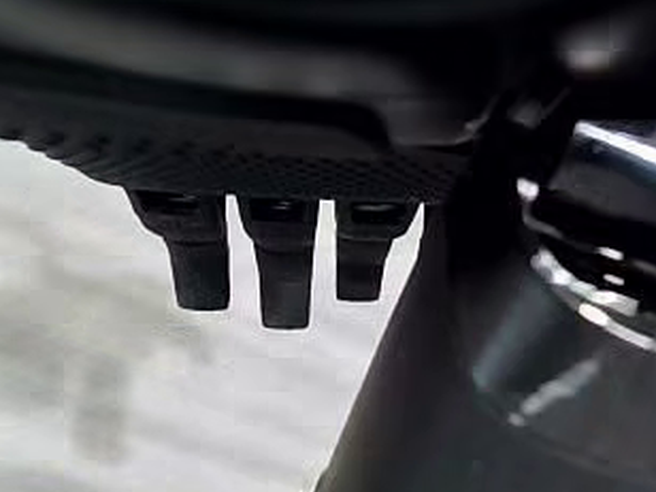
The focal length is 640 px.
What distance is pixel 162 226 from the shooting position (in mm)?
135

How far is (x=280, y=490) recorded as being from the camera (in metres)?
0.591

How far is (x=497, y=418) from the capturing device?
59 millimetres

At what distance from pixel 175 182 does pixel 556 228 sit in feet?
0.155

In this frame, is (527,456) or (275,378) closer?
(527,456)

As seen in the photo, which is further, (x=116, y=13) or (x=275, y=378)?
(x=275, y=378)

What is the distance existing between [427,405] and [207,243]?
4.09 inches

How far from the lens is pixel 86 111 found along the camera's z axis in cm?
6.4

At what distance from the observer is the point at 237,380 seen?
1.980ft

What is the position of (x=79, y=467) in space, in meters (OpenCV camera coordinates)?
(-0.212, 0.190, 0.548)

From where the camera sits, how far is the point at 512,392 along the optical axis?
58 millimetres

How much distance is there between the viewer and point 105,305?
1.921ft

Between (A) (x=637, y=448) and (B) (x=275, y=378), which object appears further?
(B) (x=275, y=378)

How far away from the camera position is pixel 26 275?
574 mm

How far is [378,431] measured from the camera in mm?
72

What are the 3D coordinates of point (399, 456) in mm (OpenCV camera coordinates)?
(8, 23, 68)

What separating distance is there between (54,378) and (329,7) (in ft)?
1.885

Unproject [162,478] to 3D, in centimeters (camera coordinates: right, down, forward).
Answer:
(-14.7, 20.7, 56.5)

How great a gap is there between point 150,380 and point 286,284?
0.422 metres

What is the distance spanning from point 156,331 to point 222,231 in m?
0.465
